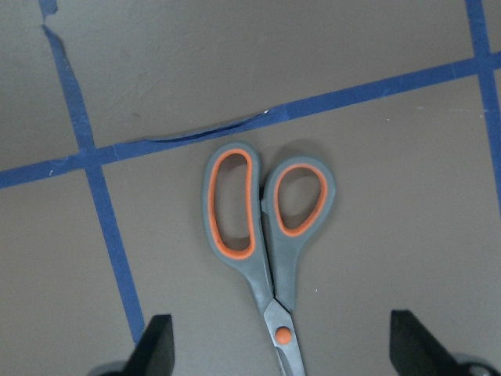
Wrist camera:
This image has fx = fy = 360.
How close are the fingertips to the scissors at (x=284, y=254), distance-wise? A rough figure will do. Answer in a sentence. The gap from the gripper tips to the scissors at (x=284, y=254) is around 6 centimetres.
